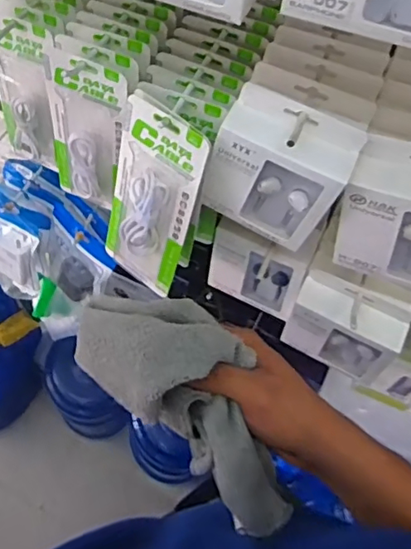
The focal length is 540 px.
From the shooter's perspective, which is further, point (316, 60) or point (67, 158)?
point (67, 158)

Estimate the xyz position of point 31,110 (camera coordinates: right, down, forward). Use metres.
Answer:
(-0.174, -0.163, 0.499)

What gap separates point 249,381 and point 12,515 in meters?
1.597

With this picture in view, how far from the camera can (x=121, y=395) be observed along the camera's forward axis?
414 mm

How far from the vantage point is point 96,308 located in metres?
0.435

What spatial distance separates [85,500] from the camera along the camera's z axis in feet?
6.023

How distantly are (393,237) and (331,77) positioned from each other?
0.126 metres

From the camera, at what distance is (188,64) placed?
0.420 m

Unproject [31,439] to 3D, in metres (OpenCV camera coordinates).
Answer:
(-0.558, 0.497, 1.783)

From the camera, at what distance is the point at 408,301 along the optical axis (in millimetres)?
528

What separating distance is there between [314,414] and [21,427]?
152.9cm

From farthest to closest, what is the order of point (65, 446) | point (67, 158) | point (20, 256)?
point (65, 446)
point (20, 256)
point (67, 158)

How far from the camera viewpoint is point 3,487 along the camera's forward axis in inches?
68.42

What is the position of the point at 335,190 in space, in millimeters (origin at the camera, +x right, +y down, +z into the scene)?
(85, -61, 380)

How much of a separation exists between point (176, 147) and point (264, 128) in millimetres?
69

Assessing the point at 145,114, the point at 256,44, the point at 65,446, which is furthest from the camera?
the point at 65,446

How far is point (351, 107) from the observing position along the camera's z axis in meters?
0.397

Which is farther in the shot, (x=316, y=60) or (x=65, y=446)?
(x=65, y=446)

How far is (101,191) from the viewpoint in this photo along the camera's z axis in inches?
20.56

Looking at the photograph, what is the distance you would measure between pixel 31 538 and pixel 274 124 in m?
1.733

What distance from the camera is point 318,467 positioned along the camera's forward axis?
0.453 m

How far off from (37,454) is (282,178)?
1.622m

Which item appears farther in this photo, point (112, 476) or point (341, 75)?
point (112, 476)
